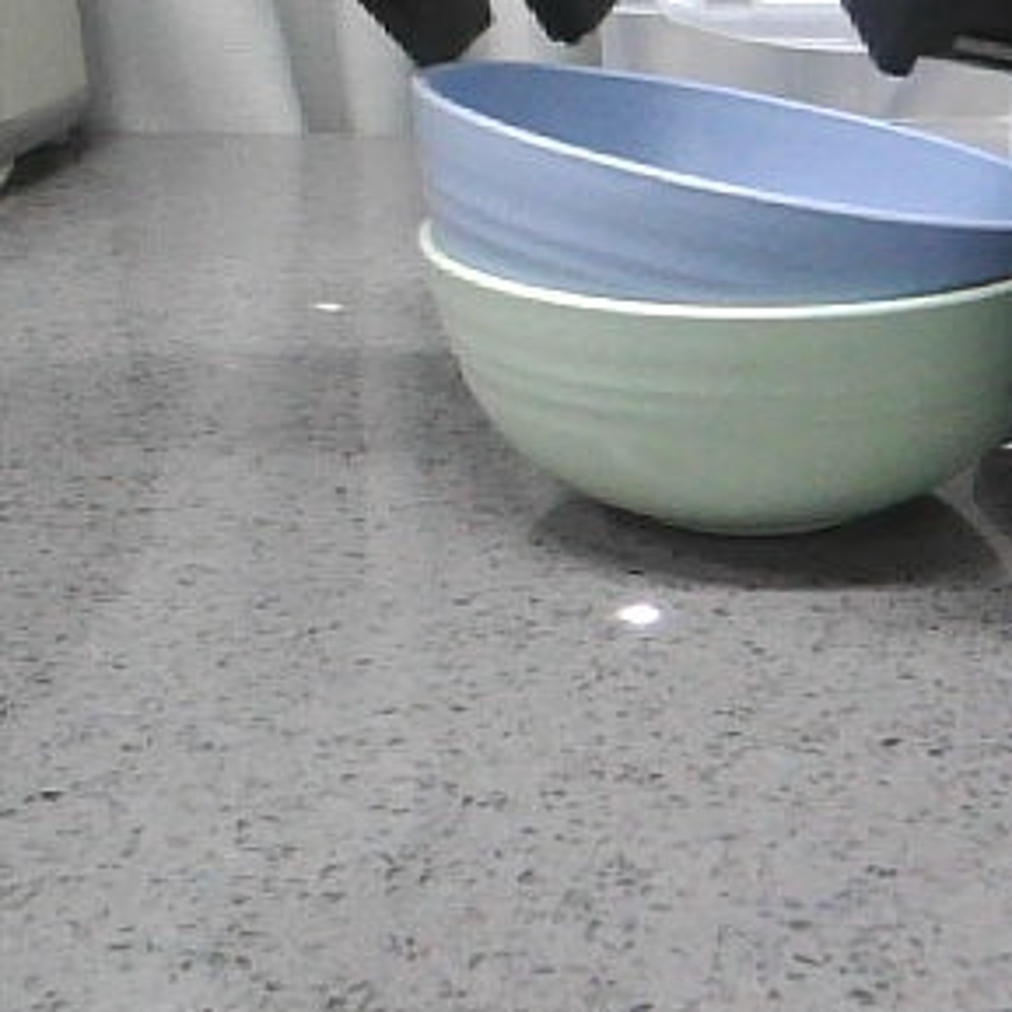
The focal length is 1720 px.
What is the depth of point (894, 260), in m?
0.29
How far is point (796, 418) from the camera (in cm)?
30.1
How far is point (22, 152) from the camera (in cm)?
62.6
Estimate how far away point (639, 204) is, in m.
0.28
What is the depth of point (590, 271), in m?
0.29
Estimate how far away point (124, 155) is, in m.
0.75
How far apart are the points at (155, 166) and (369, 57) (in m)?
0.11
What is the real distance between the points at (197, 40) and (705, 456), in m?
0.52
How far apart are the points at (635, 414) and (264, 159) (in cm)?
51.1
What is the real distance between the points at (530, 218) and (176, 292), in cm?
52.5
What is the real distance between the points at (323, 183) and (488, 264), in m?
0.56
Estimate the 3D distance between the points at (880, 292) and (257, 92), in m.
0.53
